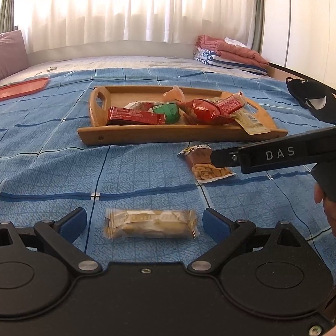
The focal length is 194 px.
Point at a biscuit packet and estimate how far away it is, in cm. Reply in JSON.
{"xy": [150, 226], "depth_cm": 13.9}
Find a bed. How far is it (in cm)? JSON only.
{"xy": [18, 160], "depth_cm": 22.2}
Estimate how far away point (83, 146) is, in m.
0.254
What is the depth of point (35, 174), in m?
0.185
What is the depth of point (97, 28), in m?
1.294
